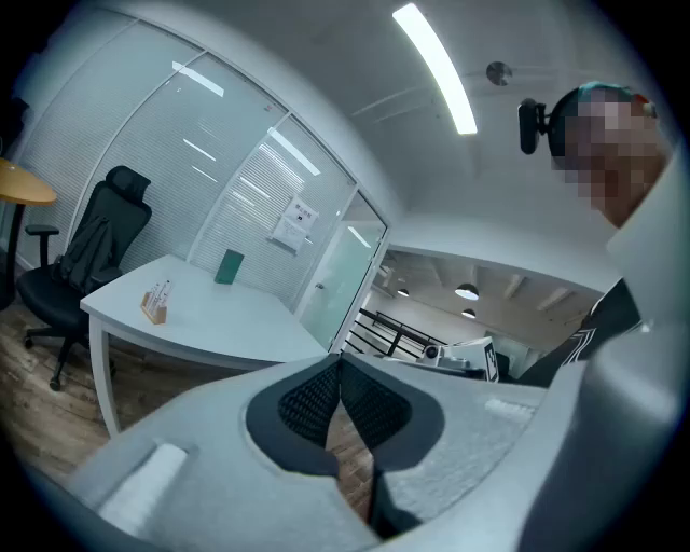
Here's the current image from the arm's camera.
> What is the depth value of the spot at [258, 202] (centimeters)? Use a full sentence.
The estimated depth of the spot at [258, 202] from the camera is 125.0cm.
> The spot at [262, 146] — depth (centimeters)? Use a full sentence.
The estimated depth of the spot at [262, 146] from the camera is 113.0cm.
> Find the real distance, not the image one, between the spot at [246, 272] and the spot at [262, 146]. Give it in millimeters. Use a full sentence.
A straight line from the spot at [246, 272] to the spot at [262, 146] would be 1138mm long.
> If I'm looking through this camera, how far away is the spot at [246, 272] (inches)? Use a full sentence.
The estimated depth of the spot at [246, 272] from the camera is 51.9in.
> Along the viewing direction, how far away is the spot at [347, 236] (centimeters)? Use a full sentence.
Measured from the camera, the spot at [347, 236] is 202.3cm away.
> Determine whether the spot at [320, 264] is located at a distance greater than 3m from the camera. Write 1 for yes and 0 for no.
0
